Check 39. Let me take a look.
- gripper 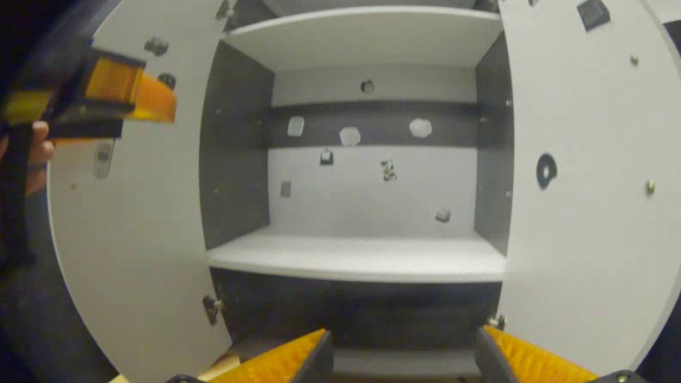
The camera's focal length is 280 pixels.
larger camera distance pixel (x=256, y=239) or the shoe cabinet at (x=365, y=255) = Pixel (x=256, y=239)
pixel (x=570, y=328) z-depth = 0.15 metres
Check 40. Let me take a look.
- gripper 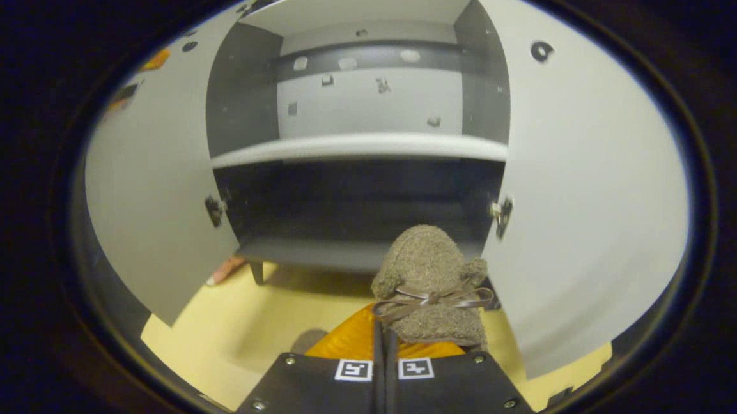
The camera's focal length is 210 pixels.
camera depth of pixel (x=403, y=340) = 0.09 metres
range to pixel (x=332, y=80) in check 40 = 0.43 metres
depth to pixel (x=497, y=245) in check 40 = 0.24 metres
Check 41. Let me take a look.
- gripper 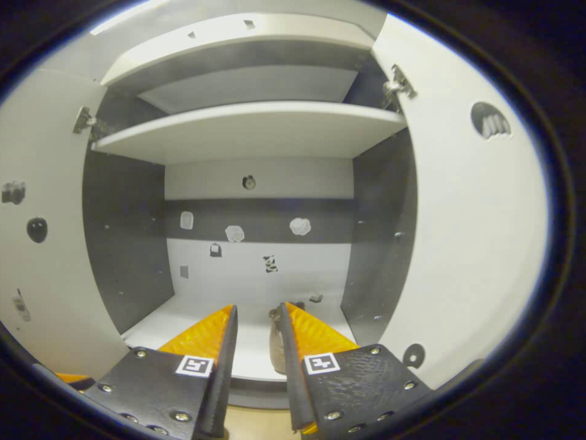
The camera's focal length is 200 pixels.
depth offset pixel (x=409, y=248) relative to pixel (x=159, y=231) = -0.22 metres
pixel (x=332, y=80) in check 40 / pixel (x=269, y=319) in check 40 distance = 0.64 metres
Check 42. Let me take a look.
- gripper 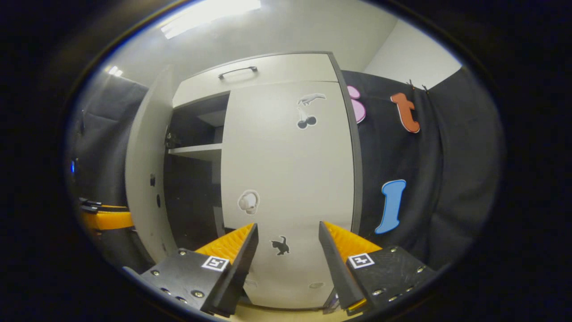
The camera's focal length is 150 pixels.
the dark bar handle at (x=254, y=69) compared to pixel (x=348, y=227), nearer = Pixel (x=348, y=227)
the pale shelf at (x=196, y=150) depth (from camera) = 0.32 metres
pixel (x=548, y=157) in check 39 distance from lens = 0.22 metres
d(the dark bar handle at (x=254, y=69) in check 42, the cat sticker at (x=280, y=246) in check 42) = 0.46 metres
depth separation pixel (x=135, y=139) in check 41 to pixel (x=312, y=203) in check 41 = 0.26 metres
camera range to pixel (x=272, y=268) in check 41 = 0.48 metres
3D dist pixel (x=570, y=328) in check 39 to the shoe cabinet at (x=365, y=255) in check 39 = 0.32 metres
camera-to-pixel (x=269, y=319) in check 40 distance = 0.31 metres
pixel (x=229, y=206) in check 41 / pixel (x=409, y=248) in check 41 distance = 0.40 metres
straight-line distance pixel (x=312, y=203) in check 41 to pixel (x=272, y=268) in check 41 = 0.21 metres
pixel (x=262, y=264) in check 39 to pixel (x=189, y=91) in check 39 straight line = 0.32 metres
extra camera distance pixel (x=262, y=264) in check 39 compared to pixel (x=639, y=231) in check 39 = 0.29 metres
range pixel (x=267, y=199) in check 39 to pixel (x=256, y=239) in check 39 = 0.17 metres
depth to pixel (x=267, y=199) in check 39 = 0.68 metres
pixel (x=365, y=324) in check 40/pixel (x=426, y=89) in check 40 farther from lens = Pixel (x=426, y=89) in check 40
